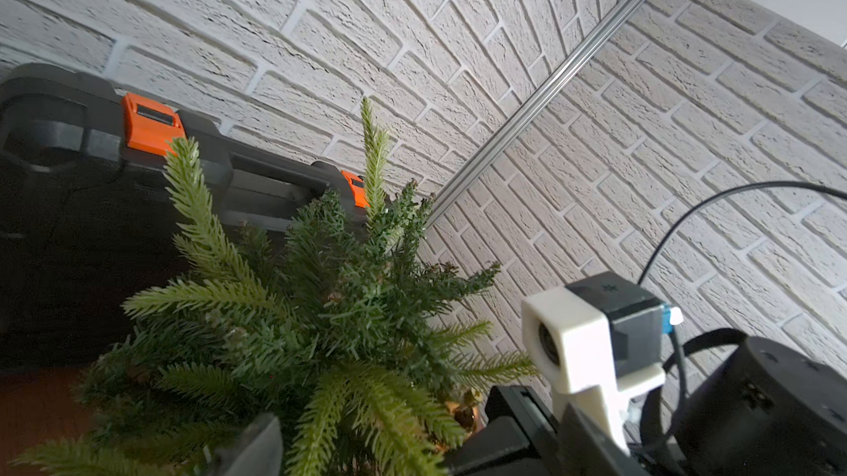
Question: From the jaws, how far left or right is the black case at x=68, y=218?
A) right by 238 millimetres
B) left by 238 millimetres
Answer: B

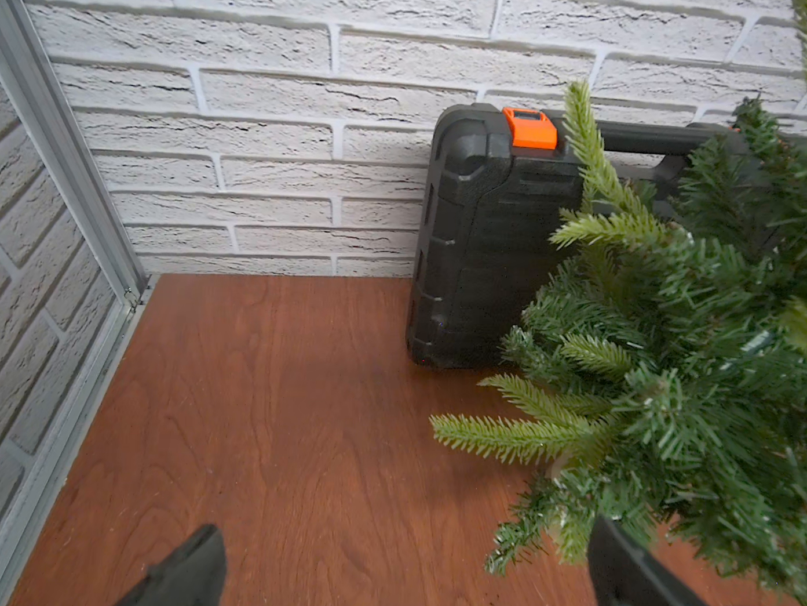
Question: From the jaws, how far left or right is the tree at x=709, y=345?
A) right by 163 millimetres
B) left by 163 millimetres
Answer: A

